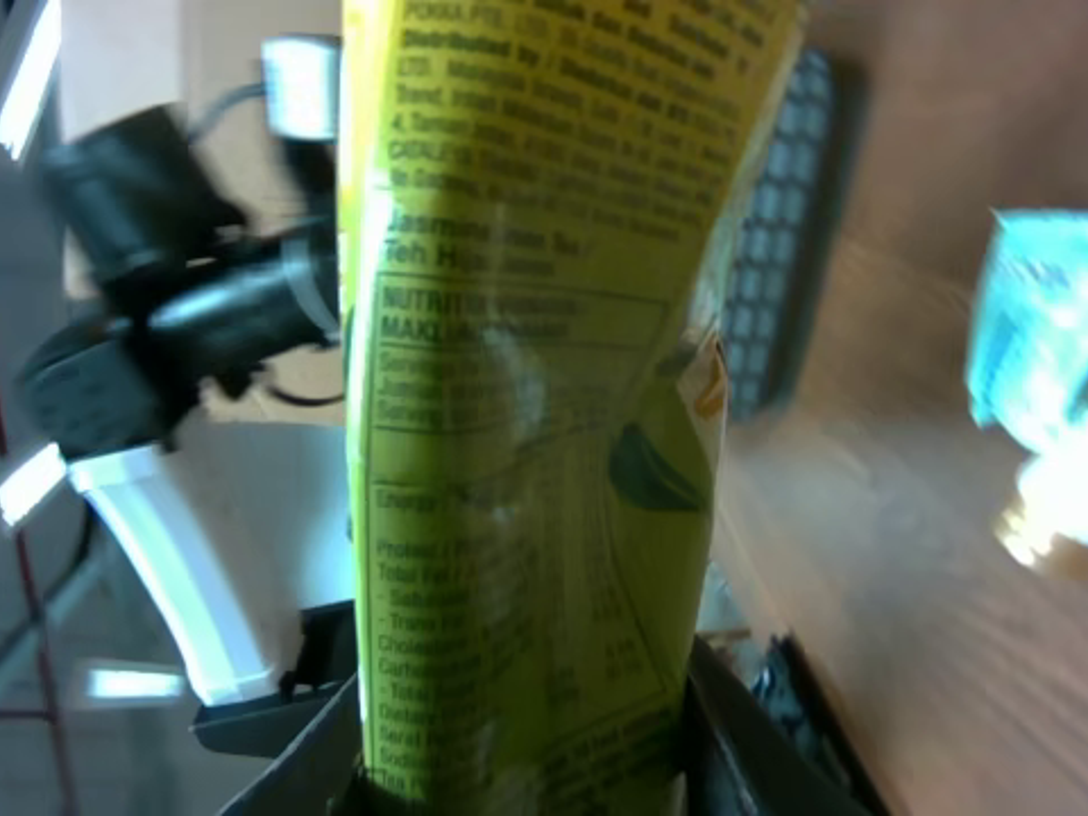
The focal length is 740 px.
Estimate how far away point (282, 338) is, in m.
0.361
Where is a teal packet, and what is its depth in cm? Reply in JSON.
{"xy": [1061, 264], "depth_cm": 37.2}
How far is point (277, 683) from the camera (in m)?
0.438
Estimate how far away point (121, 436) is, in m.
0.370
